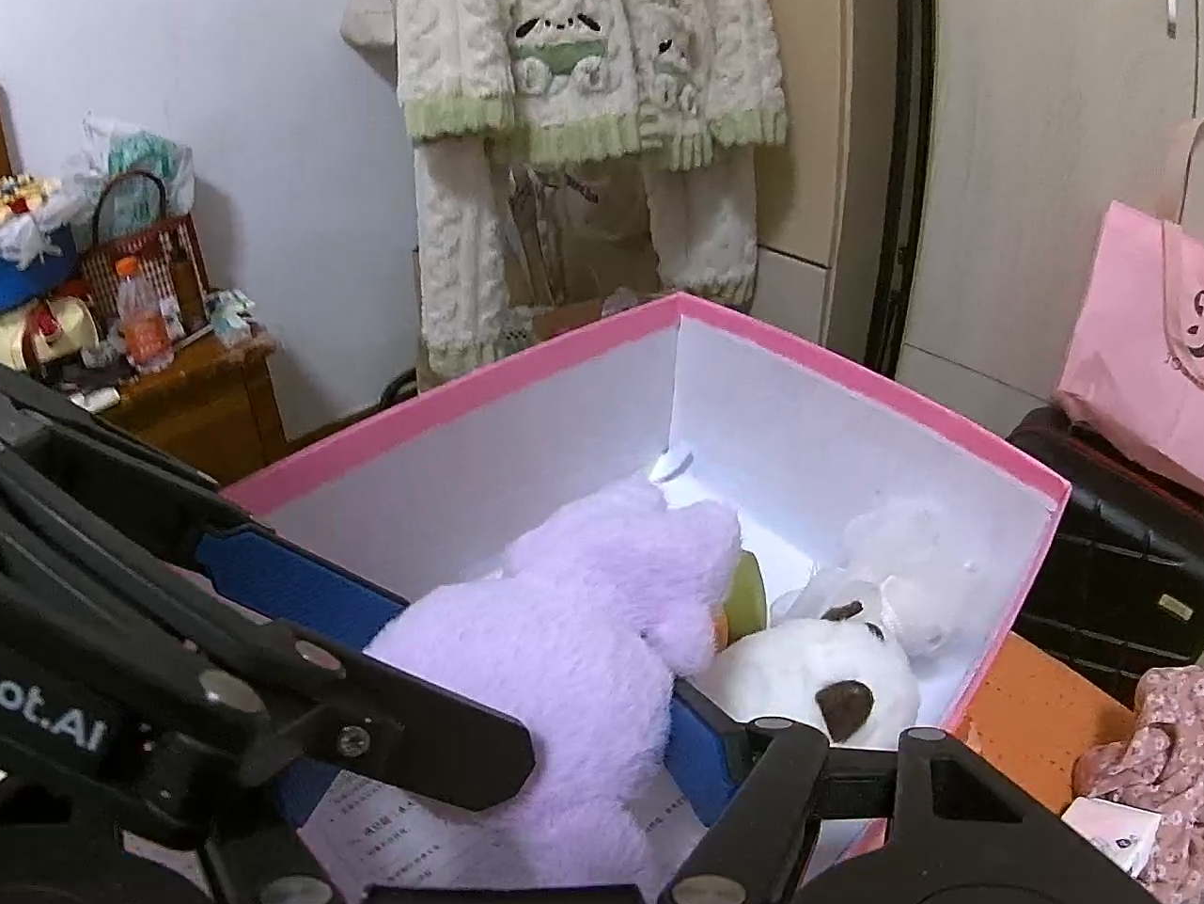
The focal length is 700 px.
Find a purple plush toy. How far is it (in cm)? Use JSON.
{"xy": [576, 643], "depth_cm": 12.9}
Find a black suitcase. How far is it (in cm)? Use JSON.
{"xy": [1099, 618], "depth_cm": 57.6}
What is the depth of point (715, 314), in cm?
30.7
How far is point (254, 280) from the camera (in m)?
1.275
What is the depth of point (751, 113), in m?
0.799
